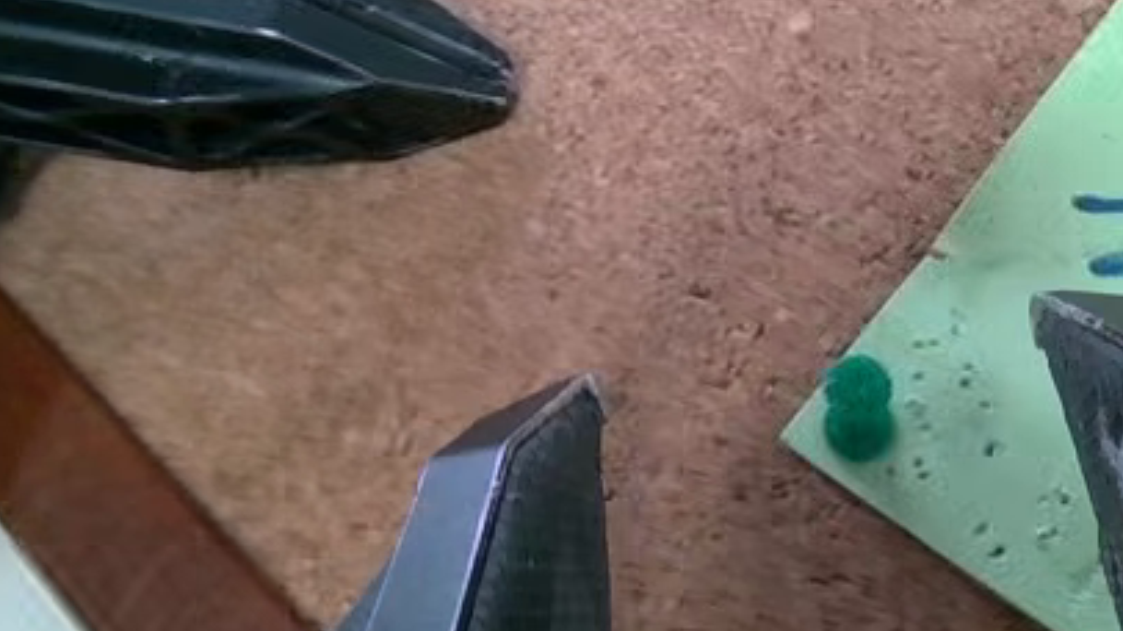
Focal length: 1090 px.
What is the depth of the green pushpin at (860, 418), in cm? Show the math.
True size: about 1.2 cm
Edges: (860, 355), (860, 460)
Size in the image = 460 - 355 = 105 px
Depth = focal length * true size / size in the image = 1090 * 1.2 / 105 = 12.5 cm
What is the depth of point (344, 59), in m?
0.137
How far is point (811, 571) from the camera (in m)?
0.118
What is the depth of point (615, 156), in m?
0.147
